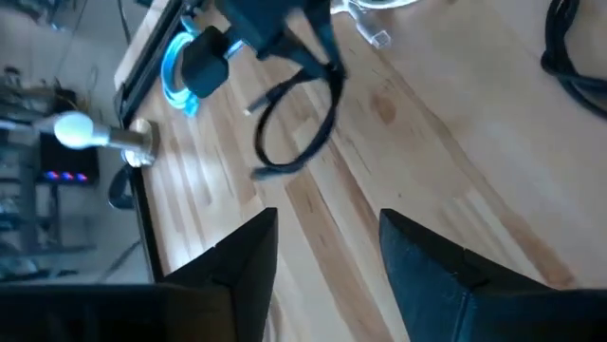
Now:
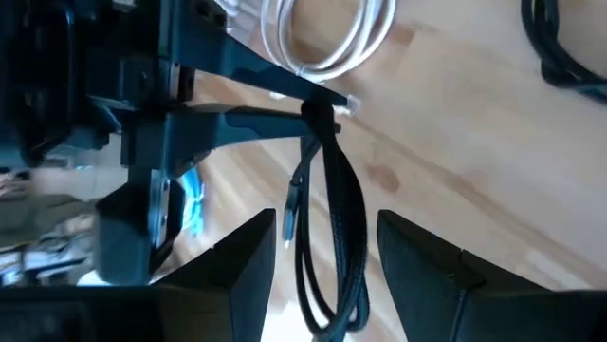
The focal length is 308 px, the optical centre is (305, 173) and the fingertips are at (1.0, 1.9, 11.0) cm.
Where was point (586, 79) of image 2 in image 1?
[566, 70]
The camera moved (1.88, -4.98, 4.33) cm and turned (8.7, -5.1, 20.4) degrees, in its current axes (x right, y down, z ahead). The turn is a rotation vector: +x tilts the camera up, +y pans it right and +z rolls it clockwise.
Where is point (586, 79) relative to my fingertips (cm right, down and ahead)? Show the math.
Match in image 1: (566, 70)
Lens distortion: small
Corrected for the turn = (566, 70) rotated by (-8.7, 5.1, -20.4) degrees = (551, 24)
Disparity in y = 24 - 79 = -55 px
Pixels from centre = 24 - 173 = -149 px
Depth = (focal length × move down - pixels from centre × move ahead) / disparity = (308 × (-4.98) - (-149) × 4.33) / (-55) = (-1533.84 - (-645.17)) / (-55) = -888.67 / (-55) = 16.2 cm
Right of the camera ≈ 15.0 cm
Down from the camera ≈ -5.0 cm
Offset = (right, down, depth) - fingertips = (15.0, -5.0, 16.2) - (1.0, 1.9, 11.0) = (14.0, -6.9, 5.2) cm
Between the fingers? no
